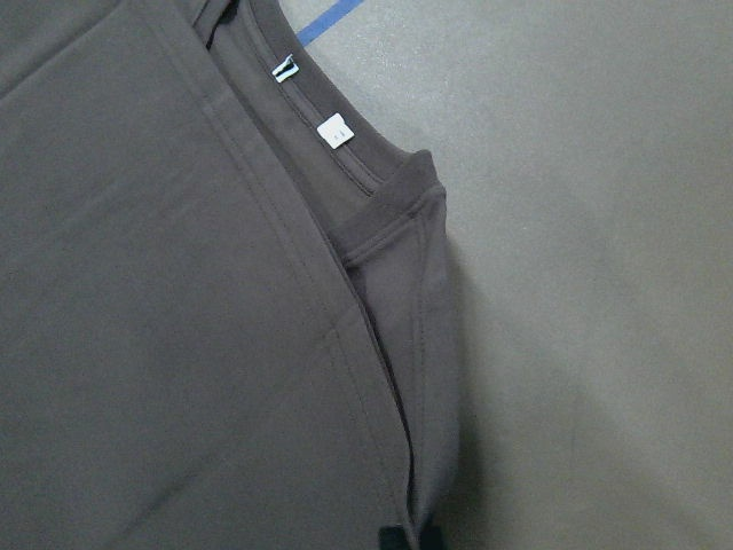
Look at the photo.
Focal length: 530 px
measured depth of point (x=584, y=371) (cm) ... 21.1
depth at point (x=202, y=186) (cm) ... 27.8
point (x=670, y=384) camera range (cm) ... 20.2
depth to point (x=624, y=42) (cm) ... 24.1
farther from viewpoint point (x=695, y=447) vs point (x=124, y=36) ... point (x=124, y=36)
